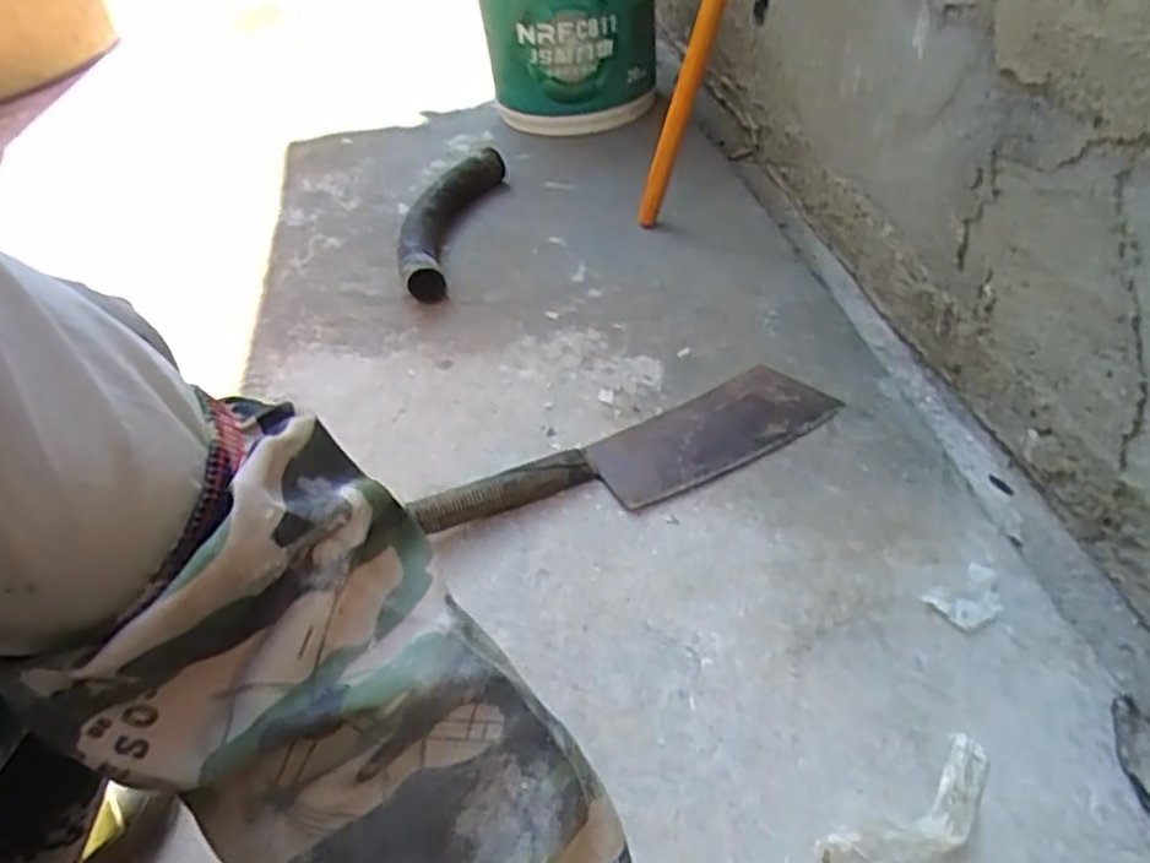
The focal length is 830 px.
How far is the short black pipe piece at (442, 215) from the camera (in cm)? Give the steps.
Edge pixels: (491, 146), (415, 299)
Actual size ≈ 22.1 cm
Size in the image = √((491 - 415)² + (299 - 146)²) = 171 px
Distance = focal length × actual size / size in the image = 830 × 22.1 / 171 = 107.3 cm
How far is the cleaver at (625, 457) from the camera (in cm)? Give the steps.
Edge pixels: (429, 534), (809, 385)
Actual size ≈ 36.1 cm
Size in the image = √((809 - 429)² + (534 - 385)²) = 408 px
Distance = focal length × actual size / size in the image = 830 × 36.1 / 408 = 73.4 cm
